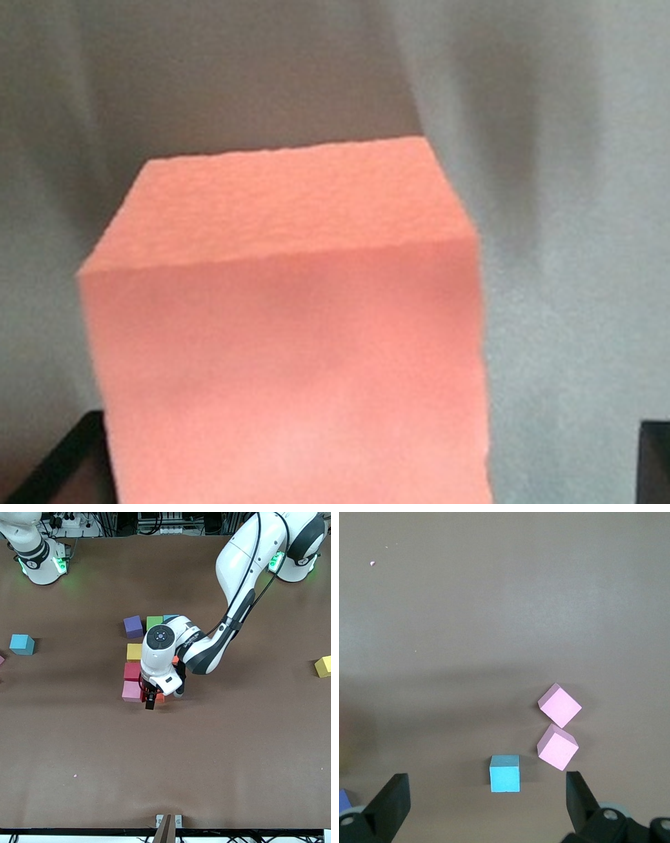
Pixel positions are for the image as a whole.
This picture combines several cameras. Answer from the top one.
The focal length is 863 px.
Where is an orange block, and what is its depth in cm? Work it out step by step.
Location: (291, 374)
Endpoints: (104, 398), (482, 338)
Span in the image = sqrt((482 - 104)^2 + (398 - 338)^2) = 383 px
True span: about 5.2 cm
Depth = focal length * true span / span in the image = 863 * 5.2 / 383 = 11.7 cm
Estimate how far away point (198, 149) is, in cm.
17.9
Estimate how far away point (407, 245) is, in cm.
11.7
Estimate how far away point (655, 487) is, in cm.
13.6
